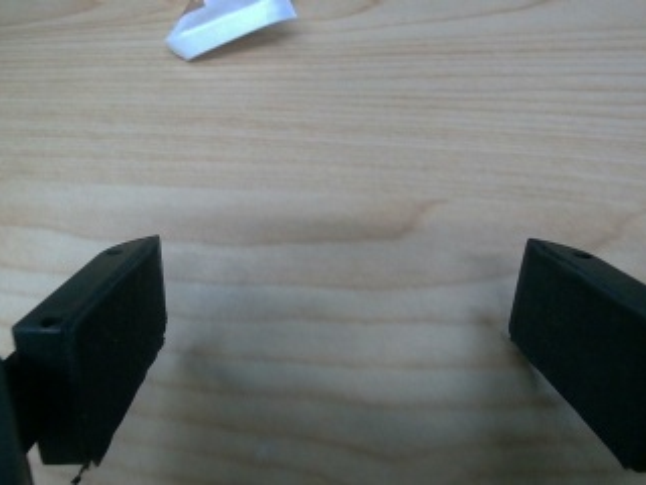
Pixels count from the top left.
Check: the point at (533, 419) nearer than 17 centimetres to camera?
Yep
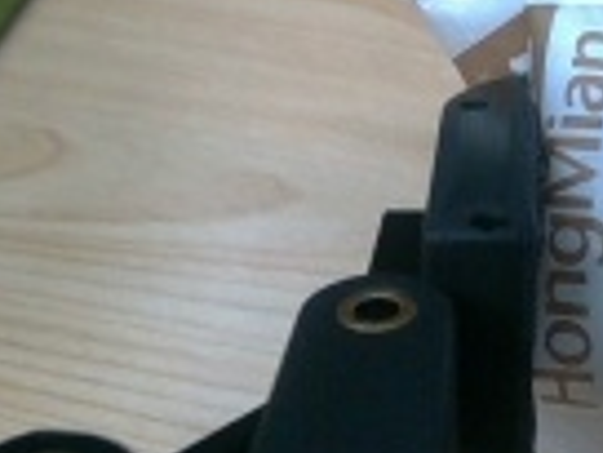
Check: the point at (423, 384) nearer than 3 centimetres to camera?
Nope
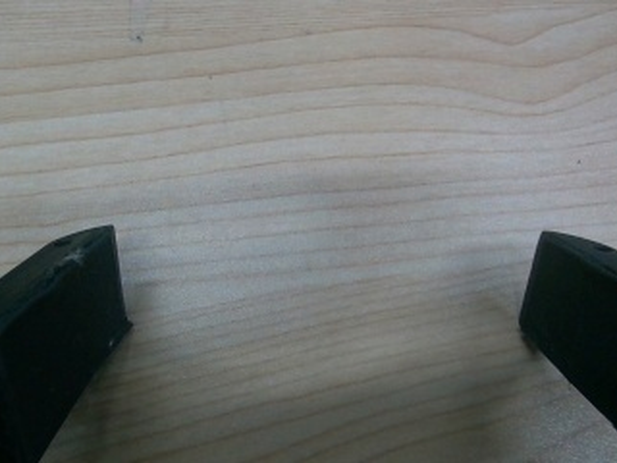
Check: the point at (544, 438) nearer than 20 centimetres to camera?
Yep
